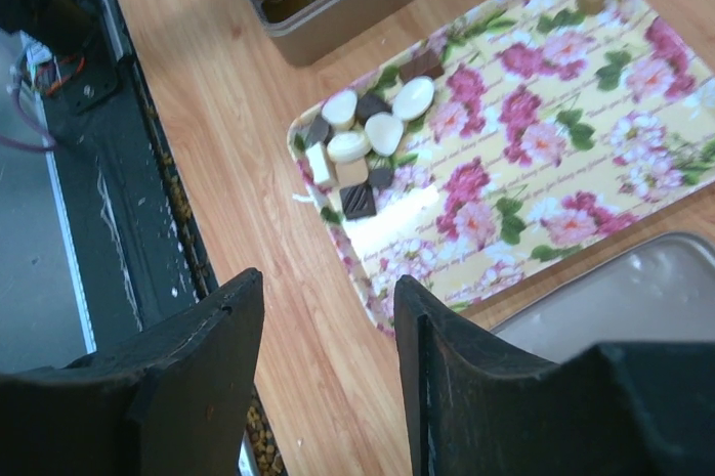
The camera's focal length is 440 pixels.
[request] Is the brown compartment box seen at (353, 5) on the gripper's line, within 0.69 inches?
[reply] no
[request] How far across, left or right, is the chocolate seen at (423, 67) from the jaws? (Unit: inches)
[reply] 2.8 inches to the right to line up with the chocolate seen at (423, 67).
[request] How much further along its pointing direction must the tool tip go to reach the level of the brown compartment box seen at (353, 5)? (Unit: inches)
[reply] Something like 12.1 inches.
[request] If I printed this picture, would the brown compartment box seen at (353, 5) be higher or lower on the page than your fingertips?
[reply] The brown compartment box seen at (353, 5) is higher in the picture.
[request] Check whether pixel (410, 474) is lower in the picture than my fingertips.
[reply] Yes.
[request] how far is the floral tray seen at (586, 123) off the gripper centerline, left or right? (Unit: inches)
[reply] Something like 7.4 inches to the right.
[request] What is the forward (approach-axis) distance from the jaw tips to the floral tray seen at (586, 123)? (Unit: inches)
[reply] 7.6 inches forward.
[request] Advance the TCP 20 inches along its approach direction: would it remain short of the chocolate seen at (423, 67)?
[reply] no
